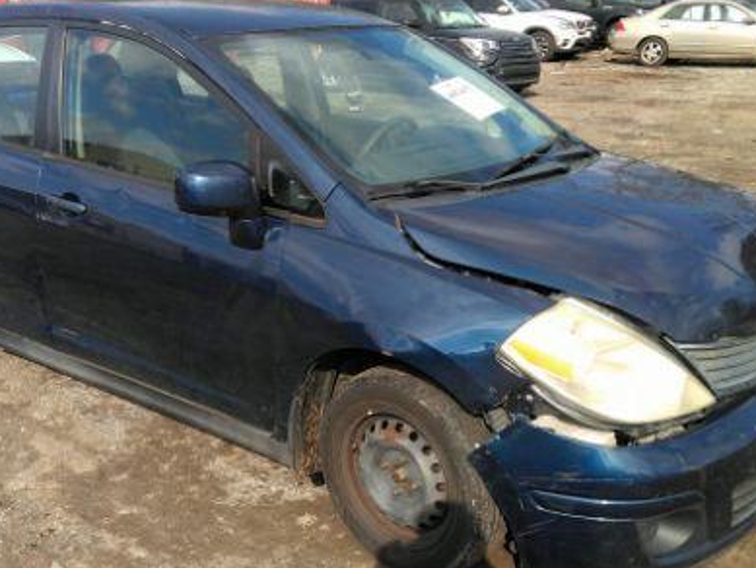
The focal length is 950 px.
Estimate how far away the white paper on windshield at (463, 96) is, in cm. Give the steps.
Endpoints: (440, 81), (495, 114)
Real span ≈ 26.2 cm
Apparent span = √((495 - 440)² + (114 - 81)²) = 64 px
Depth = focal length · real span / apparent span = 950 · 26.2 / 64 = 388.9 cm
